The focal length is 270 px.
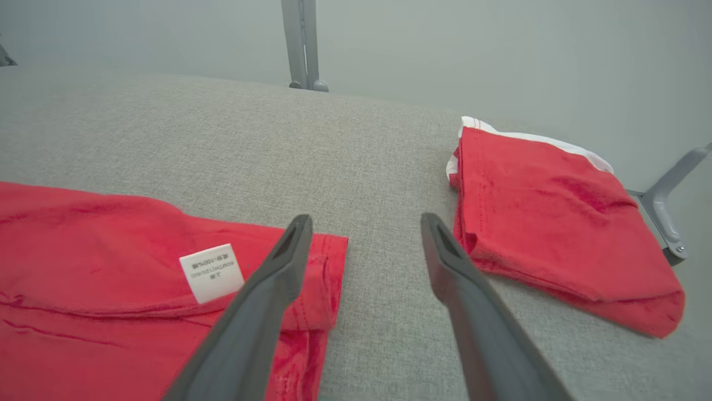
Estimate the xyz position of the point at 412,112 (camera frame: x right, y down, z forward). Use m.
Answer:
(0.076, -0.115, 0.358)

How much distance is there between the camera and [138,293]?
159 mm

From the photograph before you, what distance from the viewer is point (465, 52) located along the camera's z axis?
0.541 meters

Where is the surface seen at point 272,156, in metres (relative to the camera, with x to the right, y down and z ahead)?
(-0.080, -0.042, 0.267)

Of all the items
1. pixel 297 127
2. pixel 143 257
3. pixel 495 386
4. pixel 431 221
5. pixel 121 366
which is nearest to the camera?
pixel 495 386

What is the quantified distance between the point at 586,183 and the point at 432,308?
166 mm

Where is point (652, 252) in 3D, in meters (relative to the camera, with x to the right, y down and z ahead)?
(0.228, 0.040, 0.197)

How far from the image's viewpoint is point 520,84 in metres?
0.568

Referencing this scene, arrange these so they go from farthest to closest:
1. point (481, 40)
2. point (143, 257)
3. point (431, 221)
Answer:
1. point (481, 40)
2. point (143, 257)
3. point (431, 221)

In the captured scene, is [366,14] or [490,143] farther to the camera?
[366,14]

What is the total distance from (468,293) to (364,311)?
120mm

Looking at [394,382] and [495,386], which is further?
[394,382]

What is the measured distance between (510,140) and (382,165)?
118 millimetres

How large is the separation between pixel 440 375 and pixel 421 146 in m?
0.216

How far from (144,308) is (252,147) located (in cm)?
16.8

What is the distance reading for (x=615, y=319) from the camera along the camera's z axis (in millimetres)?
182

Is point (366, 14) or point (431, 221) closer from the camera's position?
point (431, 221)

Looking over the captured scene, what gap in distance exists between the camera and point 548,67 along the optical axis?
0.535m

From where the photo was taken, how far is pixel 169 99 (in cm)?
33.7

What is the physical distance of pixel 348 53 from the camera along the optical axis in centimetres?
58.2

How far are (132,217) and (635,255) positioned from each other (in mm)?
375

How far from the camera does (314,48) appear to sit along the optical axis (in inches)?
23.17

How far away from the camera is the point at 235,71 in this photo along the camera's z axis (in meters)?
0.649
